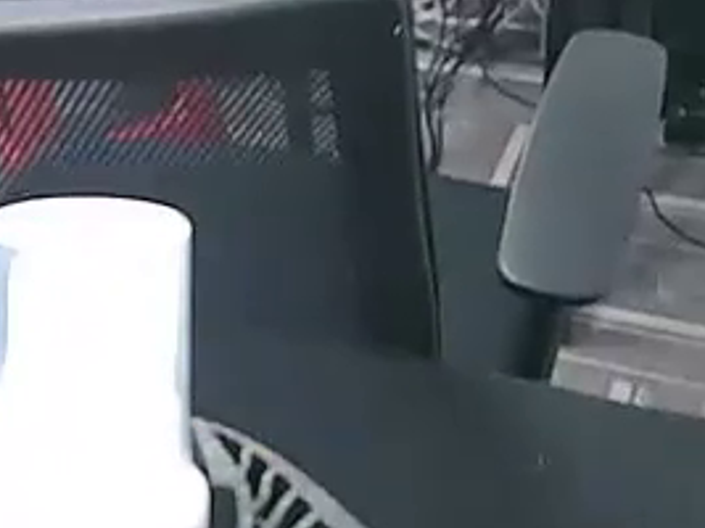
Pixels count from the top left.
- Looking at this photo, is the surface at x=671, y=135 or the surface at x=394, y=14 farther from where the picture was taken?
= surface at x=671, y=135
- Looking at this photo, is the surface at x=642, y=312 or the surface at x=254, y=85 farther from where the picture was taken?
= surface at x=642, y=312
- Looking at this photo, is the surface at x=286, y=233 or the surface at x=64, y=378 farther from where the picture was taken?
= surface at x=286, y=233
